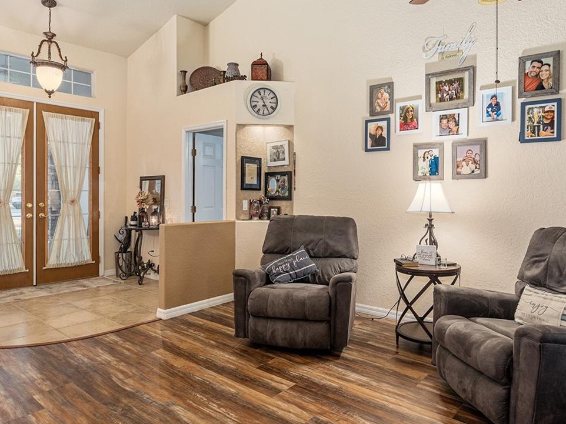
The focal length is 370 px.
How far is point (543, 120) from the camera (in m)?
2.805
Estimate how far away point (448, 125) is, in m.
3.180
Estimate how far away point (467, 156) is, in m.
3.118
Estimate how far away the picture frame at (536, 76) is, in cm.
280.0
